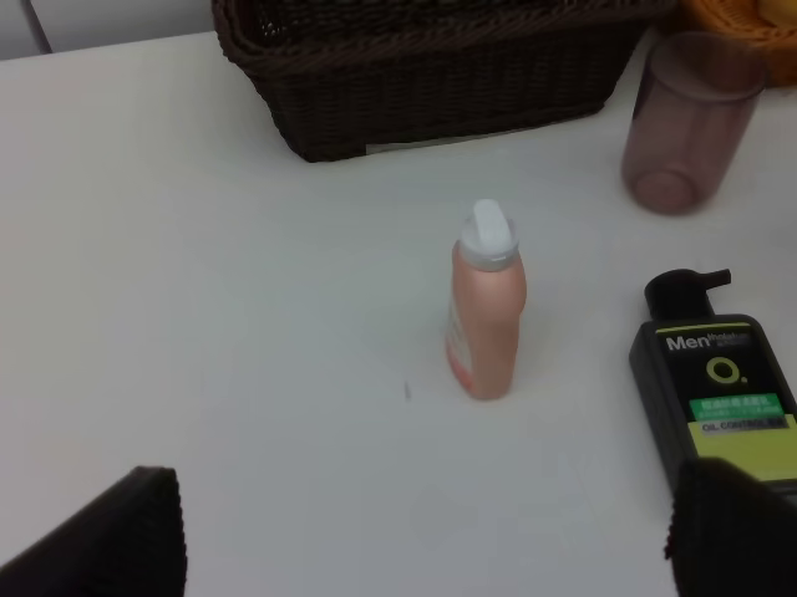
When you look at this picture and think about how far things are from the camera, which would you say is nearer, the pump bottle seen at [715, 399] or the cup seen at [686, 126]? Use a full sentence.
When the pump bottle seen at [715, 399] and the cup seen at [686, 126] are compared by distance to the camera, the closer is the pump bottle.
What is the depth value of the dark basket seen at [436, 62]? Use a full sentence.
From the viewpoint of this photo, the dark basket seen at [436, 62] is 47.4 cm away.
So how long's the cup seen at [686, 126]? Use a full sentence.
Measured end to end, the cup seen at [686, 126] is approximately 11.1 cm.
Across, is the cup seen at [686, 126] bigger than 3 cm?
yep
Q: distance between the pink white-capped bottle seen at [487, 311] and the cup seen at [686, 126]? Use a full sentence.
The vector from the pink white-capped bottle seen at [487, 311] to the cup seen at [686, 126] has a length of 17.9 cm.
